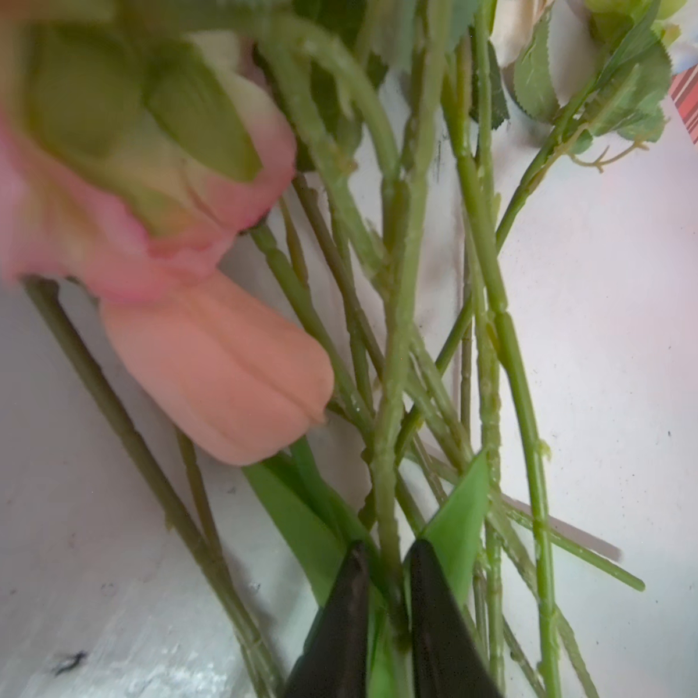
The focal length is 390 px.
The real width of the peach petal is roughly 3.6 centimeters.
